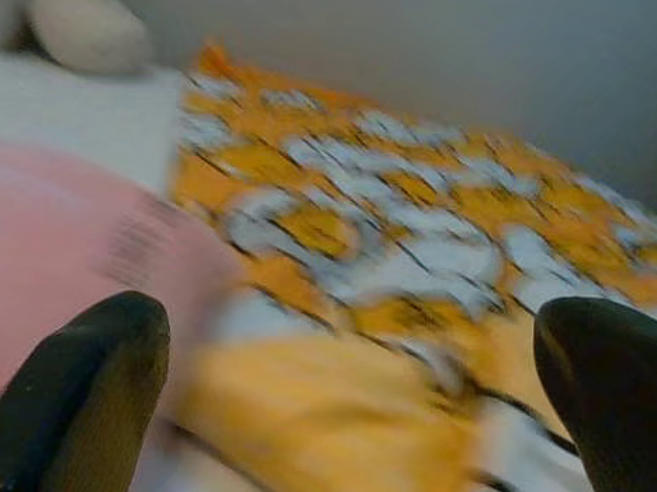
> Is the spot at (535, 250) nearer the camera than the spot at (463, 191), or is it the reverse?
the spot at (535, 250)
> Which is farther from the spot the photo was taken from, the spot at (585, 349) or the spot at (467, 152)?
the spot at (467, 152)
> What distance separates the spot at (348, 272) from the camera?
20.5 in
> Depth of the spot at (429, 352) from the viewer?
14.6 in
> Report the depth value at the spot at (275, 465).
11.2 in
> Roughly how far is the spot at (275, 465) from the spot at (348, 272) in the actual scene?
10.0 in
